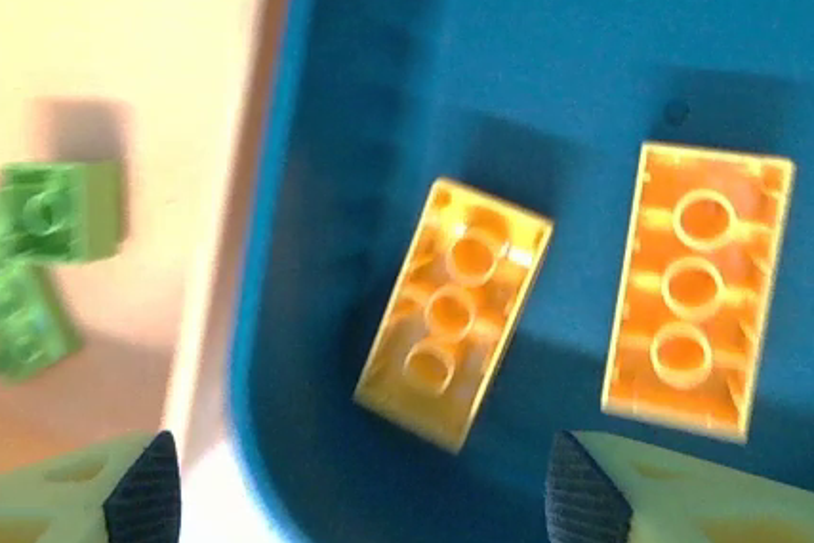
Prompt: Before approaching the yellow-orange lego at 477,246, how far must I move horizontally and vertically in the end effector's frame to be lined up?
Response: Right 1.2 inches and down 1.0 inches.

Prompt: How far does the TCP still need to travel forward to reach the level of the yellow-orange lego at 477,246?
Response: Roughly 3.8 inches.

